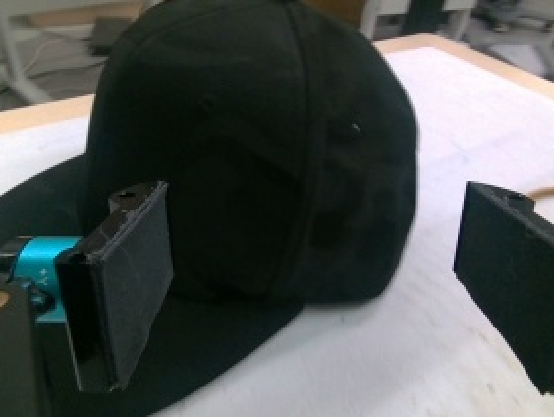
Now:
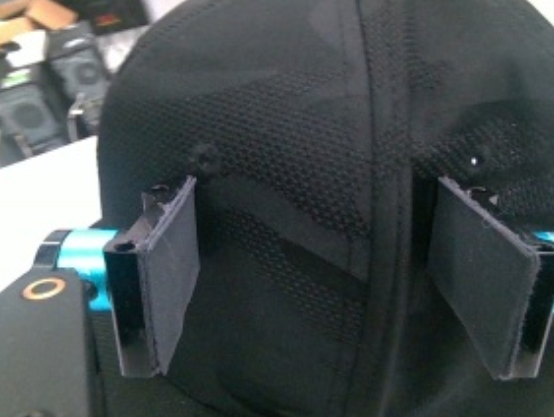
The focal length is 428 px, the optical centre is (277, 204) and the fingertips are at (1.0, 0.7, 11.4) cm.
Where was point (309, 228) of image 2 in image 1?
[269, 146]
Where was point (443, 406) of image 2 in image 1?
[328, 275]
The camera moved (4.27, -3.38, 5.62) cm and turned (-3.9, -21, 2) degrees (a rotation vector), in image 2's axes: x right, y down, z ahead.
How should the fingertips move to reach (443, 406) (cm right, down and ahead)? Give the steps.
Match in image 1: (328, 275)
Lens distortion: small
Without the rotation = (328, 275) rotated by (3.9, 21, -2) degrees = (504, 247)
Parallax in y = 247 - 406 = -159 px
Pixels from centre = 247 - 204 = 43 px
Depth = (focal length · move down - pixels from centre · move ahead) / parallax = (428 · (-3.38) - 43 · 5.62) / (-159) = (-1446.64 - 241.66) / (-159) = -1688.3 / (-159) = 10.6 cm
Right of the camera = (x - centre x) · depth / focal length = (443 - 277) · 10.6 / 428 = 4.1 cm
Down from the camera = (y - centre y) · depth / focal length = (406 - 204) · 10.6 / 428 = 5.0 cm
From the fingertips = (right, down, depth) - fingertips = (4.1, 5.0, 10.6) - (1.0, 0.7, 11.4) = (3.1, 4.3, -0.8) cm
Between the fingers? no
